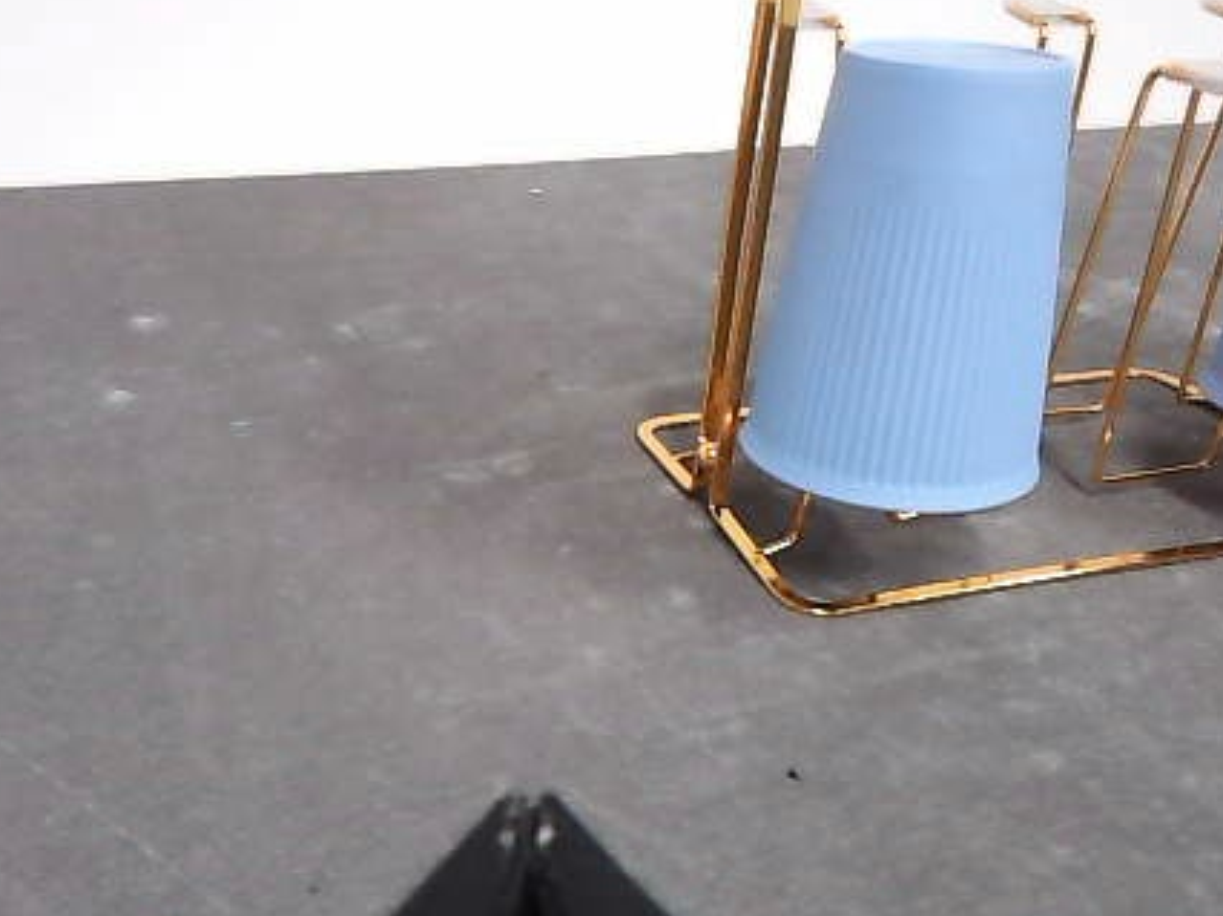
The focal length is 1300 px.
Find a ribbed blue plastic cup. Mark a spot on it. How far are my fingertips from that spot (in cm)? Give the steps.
Where the fingertips would meet: at (525, 839), depth ~ 13.3 cm
Ribbed blue plastic cup: at (897, 389), depth ~ 32.9 cm
Ahead = object depth - fingertip depth = 32.9 - 13.3 = 19.6 cm
Right of the fingertips ~ 9.3 cm
Down from the fingertips ~ -7.4 cm
Total distance = sqrt(ahead**2 + right**2 + down**2) = sqrt(19.6**2 + 9.3**2 + (-7.4)**2) = 22.9 cm
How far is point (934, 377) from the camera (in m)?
0.33
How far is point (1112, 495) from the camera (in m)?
0.44
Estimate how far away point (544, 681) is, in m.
0.34
